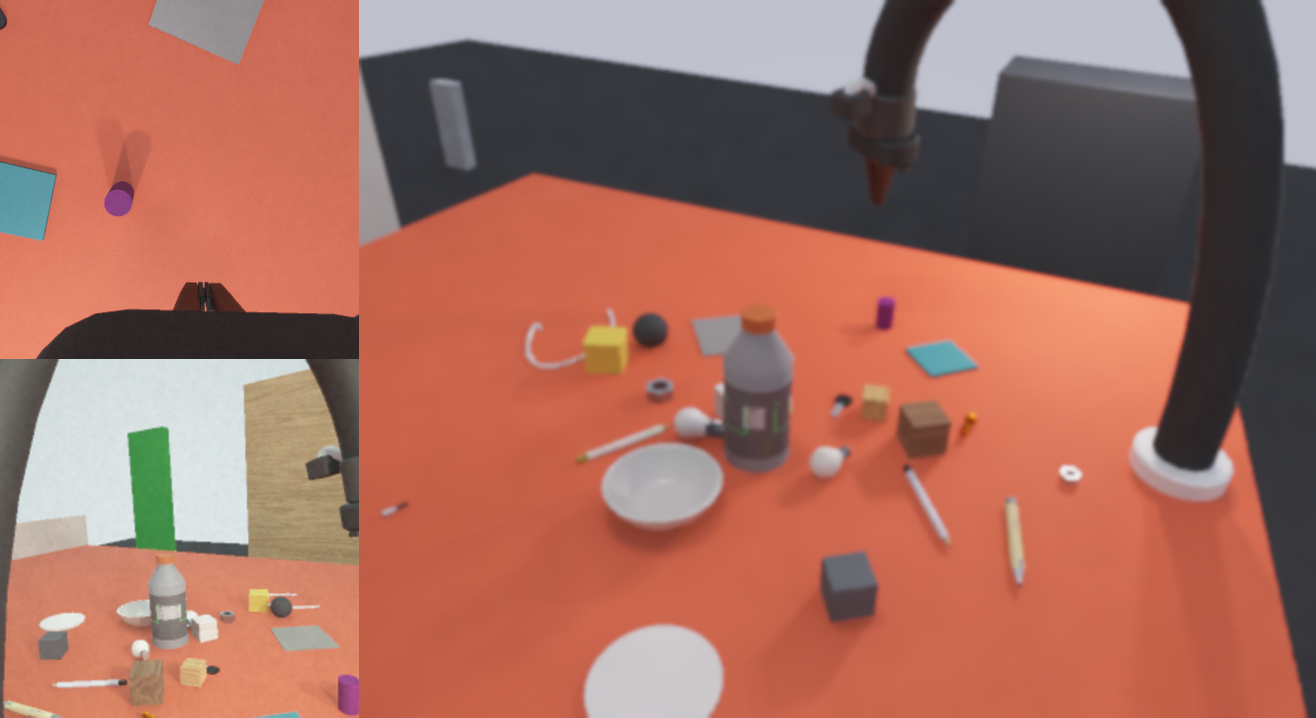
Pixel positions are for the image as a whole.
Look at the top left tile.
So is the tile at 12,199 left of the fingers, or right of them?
I'd say left.

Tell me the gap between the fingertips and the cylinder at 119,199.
Around 11.7 cm, I'd say.

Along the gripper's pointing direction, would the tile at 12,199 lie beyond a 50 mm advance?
yes

